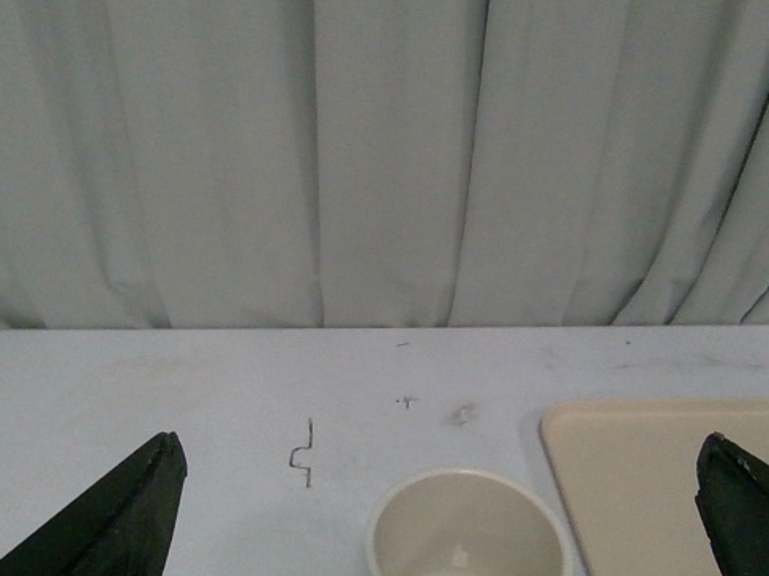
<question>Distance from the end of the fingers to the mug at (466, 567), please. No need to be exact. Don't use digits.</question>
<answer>thirty-one centimetres</answer>
